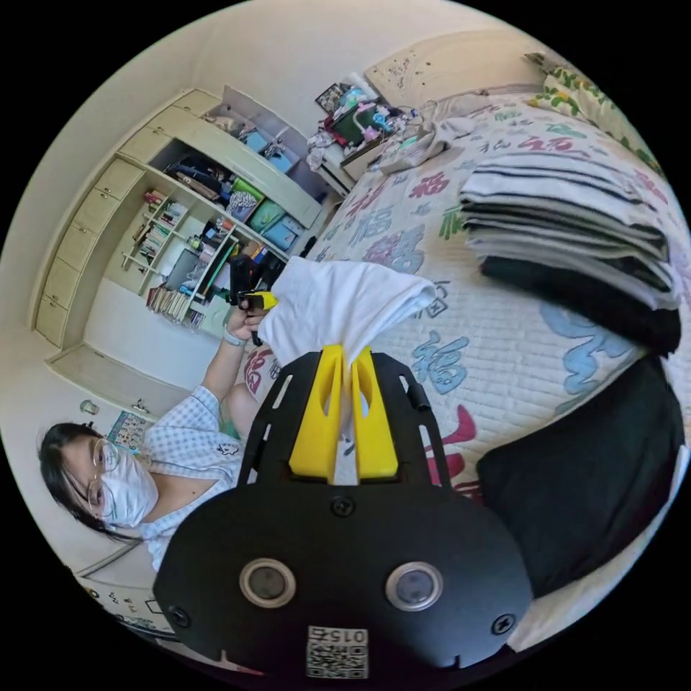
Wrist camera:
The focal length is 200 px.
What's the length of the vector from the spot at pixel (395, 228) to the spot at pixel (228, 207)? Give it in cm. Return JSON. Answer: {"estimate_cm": 225}
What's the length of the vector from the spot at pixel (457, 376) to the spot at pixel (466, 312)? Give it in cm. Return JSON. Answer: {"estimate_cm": 9}
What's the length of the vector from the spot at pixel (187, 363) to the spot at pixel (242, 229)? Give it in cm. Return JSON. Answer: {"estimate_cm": 178}
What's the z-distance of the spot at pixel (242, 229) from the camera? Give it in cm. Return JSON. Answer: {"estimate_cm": 180}
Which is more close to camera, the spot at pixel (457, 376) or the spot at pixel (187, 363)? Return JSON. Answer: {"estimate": "spot at pixel (457, 376)"}
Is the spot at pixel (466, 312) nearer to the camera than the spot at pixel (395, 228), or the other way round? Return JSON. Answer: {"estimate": "spot at pixel (466, 312)"}
